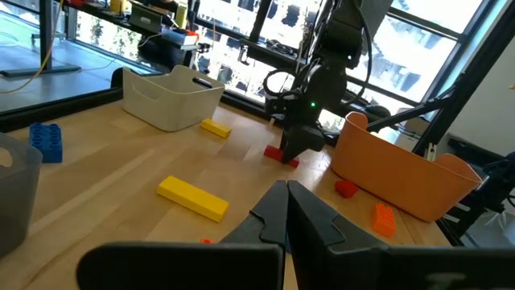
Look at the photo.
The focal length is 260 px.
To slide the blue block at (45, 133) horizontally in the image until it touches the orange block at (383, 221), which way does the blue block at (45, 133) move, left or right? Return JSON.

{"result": "right"}

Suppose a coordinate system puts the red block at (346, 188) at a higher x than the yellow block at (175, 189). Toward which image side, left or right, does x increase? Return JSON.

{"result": "right"}

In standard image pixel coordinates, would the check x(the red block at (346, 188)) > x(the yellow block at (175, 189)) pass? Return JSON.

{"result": "yes"}

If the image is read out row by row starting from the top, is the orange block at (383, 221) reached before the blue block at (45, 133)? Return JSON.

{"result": "no"}

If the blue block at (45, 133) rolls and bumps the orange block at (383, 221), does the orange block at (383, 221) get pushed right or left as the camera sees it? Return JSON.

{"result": "right"}

